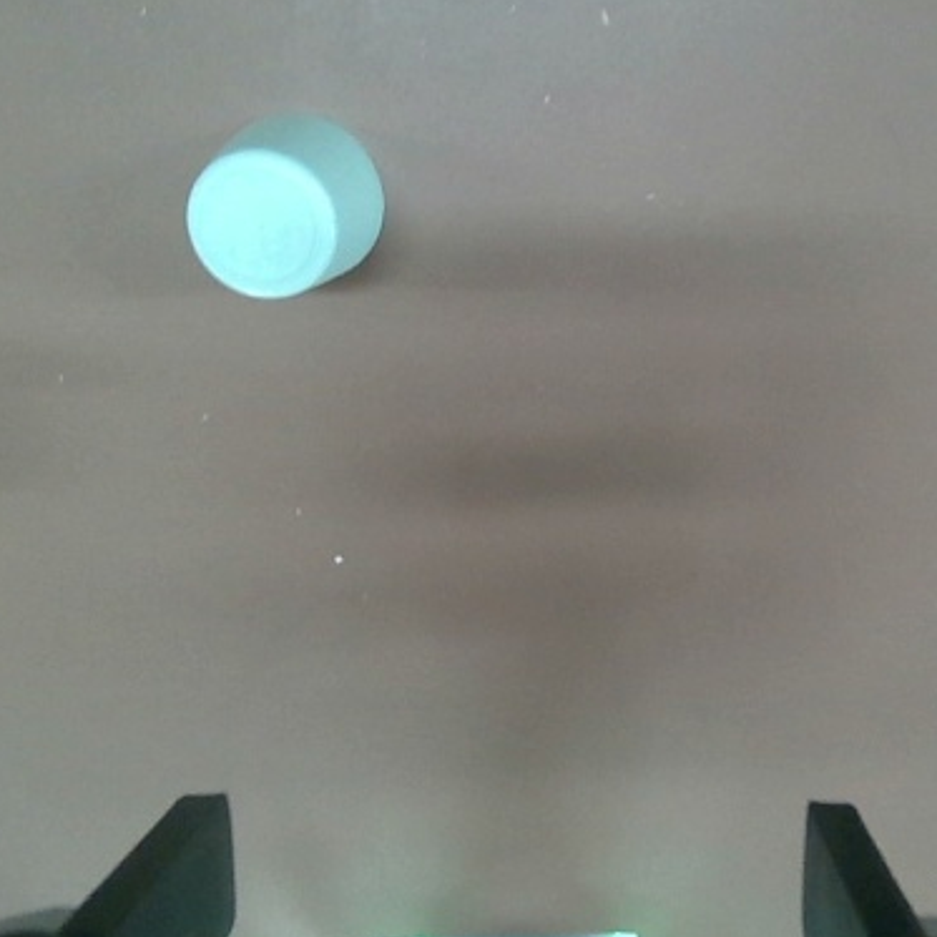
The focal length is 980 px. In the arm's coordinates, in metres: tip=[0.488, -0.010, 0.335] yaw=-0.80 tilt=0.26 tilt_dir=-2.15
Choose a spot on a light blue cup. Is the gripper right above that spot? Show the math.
Light blue cup: at (287, 204)
Spot straight below the gripper: (520, 343)
Gap right in the image ≈ -0.087 m
Gap up in the image ≈ 0.077 m
Image right, in the arm's axes = (cos(yaw), sin(yaw)) = (cos(-0.80), sin(-0.80)) = (0.697, -0.717)
Image up, in the arm's axes = (-sin(yaw), cos(yaw)) = (0.717, 0.697)
Move = gap right * image right + gap up * image up = -0.087 * (0.697, -0.717) + 0.077 * (0.717, 0.697) = (-0.005, 0.116) m
New position = tip + move = (0.488, -0.010) + (-0.005, 0.116) = (0.483, 0.106) m
Distance to move = sqrt((-0.005)^2 + 0.116^2) = 0.116 m
Lined up (within 0.02 m)? 0.116 >= 0.02, so no
